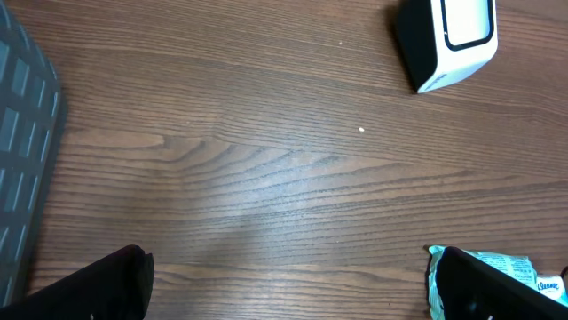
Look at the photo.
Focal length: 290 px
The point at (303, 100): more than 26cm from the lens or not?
yes

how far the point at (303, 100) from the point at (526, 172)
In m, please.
0.324m

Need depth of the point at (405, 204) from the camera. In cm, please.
33.8cm

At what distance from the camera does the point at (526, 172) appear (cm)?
38.8cm

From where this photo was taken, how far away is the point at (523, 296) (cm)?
6.2cm

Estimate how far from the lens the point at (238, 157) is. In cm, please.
30.4cm

